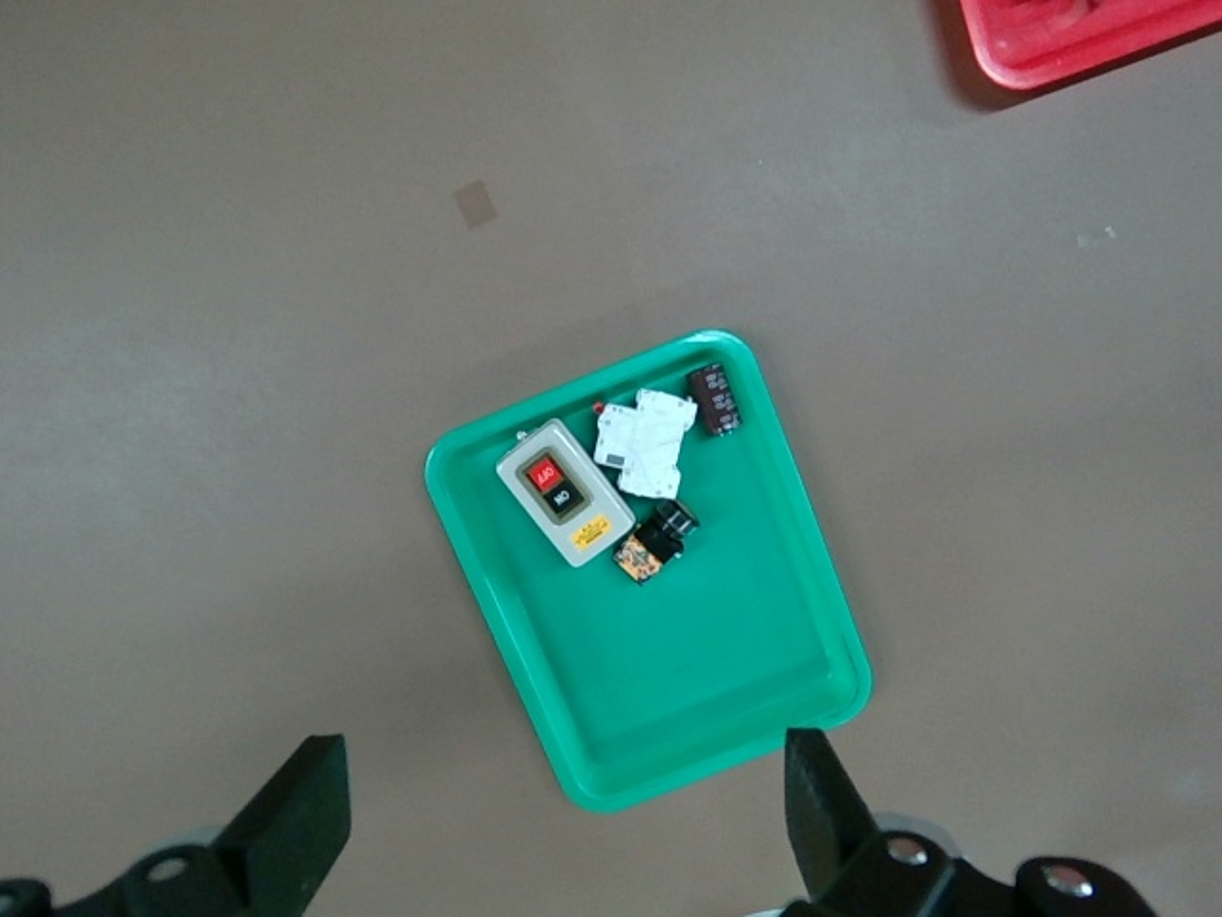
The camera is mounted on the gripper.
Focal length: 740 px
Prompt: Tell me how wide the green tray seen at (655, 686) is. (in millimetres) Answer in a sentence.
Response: The breadth of the green tray seen at (655, 686) is about 261 millimetres.

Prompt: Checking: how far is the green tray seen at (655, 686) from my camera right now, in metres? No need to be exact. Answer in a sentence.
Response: Looking through the camera, the green tray seen at (655, 686) is about 0.61 metres away.

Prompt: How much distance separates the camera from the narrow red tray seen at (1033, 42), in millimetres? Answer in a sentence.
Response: Along the camera's viewing axis, the narrow red tray seen at (1033, 42) is 543 millimetres out.

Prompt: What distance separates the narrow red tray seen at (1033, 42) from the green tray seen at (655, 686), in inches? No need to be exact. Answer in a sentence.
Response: A string stretched from the narrow red tray seen at (1033, 42) to the green tray seen at (655, 686) would measure 22 inches.

